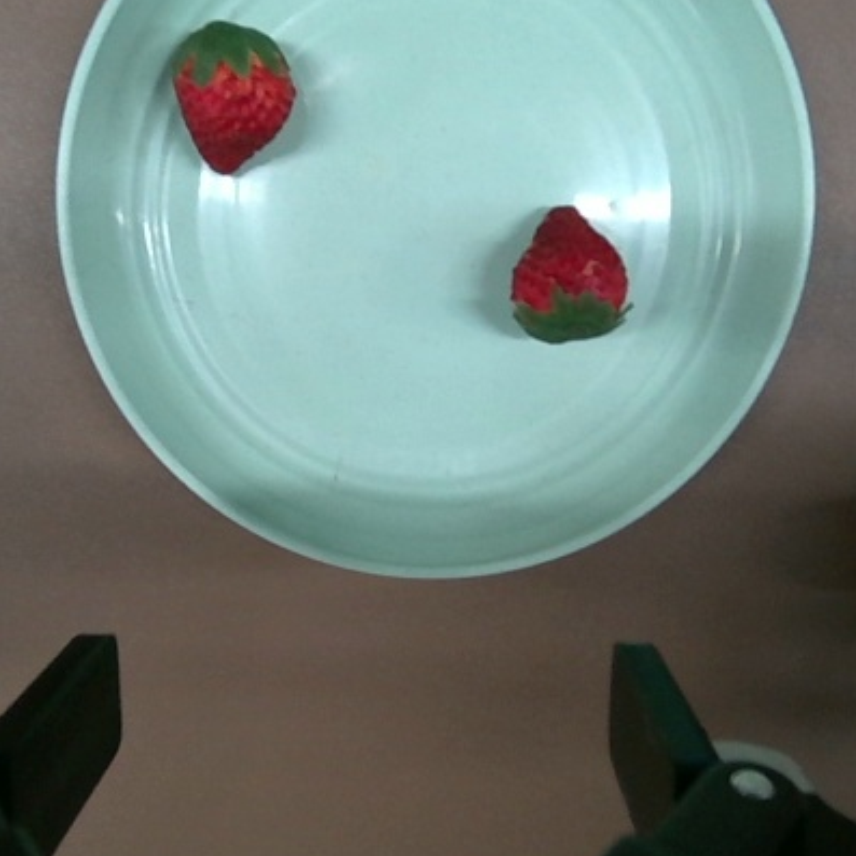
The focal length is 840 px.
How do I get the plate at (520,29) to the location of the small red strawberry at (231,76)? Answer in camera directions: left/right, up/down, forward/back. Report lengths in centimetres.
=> 7.4 to the left; 2.2 down; 2.5 back
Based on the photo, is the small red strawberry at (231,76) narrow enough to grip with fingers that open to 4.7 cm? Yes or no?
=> Yes.
